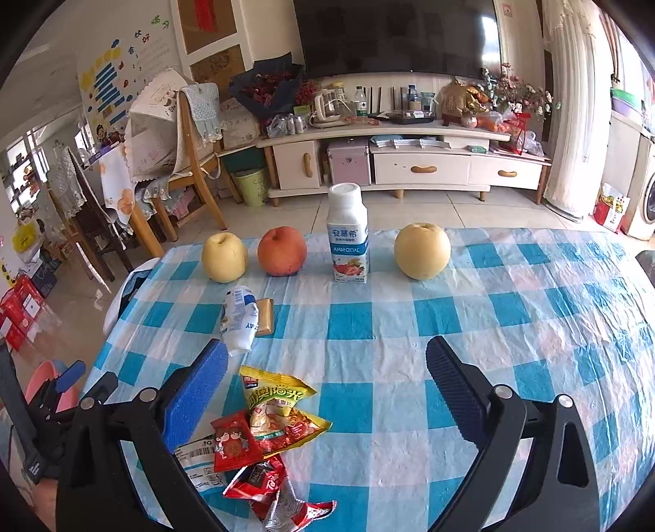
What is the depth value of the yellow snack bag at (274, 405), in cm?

Roughly 21.2 cm.

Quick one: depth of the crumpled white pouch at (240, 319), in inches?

Roughly 11.8 in.

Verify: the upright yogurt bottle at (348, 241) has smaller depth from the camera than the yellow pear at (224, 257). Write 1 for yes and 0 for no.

1

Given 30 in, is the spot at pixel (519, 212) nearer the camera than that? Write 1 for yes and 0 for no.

0

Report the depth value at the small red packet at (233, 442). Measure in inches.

Roughly 7.3 in.

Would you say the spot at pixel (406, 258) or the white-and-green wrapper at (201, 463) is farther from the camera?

The spot at pixel (406, 258).

